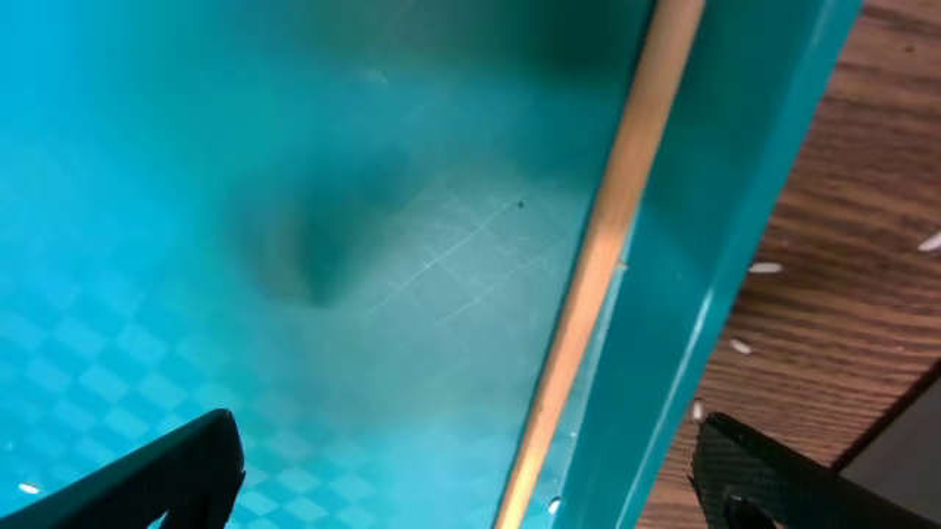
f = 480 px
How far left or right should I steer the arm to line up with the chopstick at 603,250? 0.03 meters to the right or so.
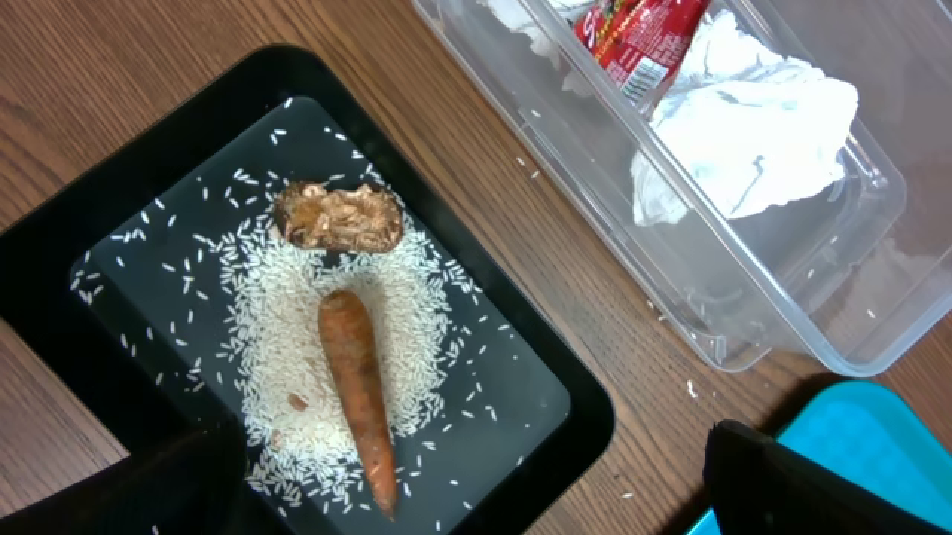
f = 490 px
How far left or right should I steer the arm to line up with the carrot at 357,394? 0.06 meters to the left or so.
